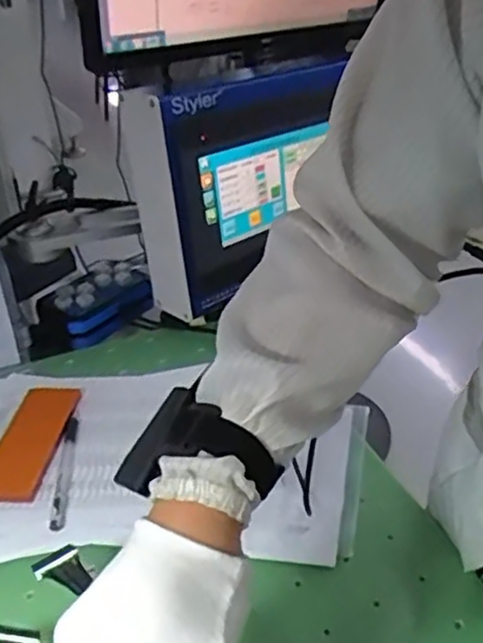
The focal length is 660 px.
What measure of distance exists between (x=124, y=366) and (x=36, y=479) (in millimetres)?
197

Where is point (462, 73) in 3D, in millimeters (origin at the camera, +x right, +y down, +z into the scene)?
(101, -113, 285)

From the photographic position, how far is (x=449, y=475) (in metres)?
0.546

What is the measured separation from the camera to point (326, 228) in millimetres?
407

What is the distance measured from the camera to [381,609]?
56.5 centimetres

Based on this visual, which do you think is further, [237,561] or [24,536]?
[24,536]

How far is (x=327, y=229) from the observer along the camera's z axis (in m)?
0.406

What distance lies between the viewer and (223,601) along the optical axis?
337 mm

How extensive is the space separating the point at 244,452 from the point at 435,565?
0.314 metres

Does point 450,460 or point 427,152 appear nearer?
point 427,152

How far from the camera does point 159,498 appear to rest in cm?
36.8

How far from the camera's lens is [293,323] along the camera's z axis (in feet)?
1.292

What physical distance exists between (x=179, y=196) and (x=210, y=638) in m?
0.520

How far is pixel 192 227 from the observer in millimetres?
778

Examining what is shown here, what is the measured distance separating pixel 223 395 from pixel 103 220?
593 millimetres

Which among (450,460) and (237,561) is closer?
(237,561)

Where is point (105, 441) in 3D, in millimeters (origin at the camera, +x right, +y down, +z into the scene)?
(-138, 126, 735)

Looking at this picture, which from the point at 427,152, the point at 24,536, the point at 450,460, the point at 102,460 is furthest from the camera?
the point at 102,460

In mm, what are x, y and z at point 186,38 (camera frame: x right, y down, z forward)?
(-53, -290, 680)

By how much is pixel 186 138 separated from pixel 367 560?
0.471 metres

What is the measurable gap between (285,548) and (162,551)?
0.285m

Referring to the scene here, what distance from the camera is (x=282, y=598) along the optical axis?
574 mm

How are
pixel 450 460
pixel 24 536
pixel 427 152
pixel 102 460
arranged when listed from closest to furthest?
pixel 427 152 < pixel 450 460 < pixel 24 536 < pixel 102 460
